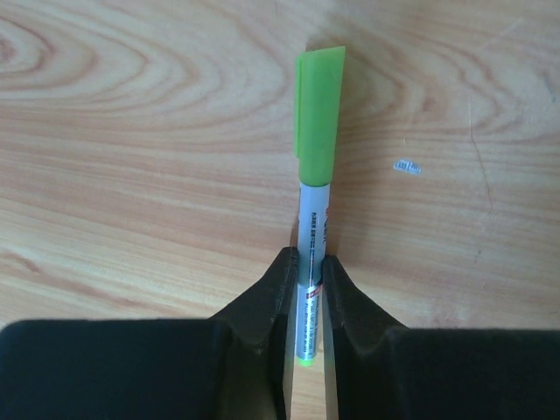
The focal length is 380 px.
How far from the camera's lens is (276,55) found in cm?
11.7

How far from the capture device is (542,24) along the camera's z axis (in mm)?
93

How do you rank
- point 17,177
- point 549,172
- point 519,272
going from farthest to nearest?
point 17,177, point 519,272, point 549,172

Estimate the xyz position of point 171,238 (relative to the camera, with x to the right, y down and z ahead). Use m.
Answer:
(-0.047, 0.013, 0.170)

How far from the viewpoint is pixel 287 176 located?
0.452 feet

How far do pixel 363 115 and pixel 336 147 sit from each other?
0.047 feet

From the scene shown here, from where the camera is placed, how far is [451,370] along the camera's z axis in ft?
0.10

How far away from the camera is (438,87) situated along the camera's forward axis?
0.353 ft

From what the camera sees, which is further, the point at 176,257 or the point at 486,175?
the point at 176,257

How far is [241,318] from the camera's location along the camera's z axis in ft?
0.27

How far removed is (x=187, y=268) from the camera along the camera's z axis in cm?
17.8

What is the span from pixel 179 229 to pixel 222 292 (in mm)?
37

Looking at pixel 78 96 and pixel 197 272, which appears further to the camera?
pixel 197 272

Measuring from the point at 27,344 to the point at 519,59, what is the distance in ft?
0.40

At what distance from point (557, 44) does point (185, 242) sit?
15.0 centimetres

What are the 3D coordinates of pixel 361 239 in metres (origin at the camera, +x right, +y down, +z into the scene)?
(0.032, 0.011, 0.143)

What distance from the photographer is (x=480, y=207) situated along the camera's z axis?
123 mm

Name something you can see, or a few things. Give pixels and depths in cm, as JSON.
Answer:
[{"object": "green-capped marker", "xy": [317, 131], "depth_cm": 11.8}]
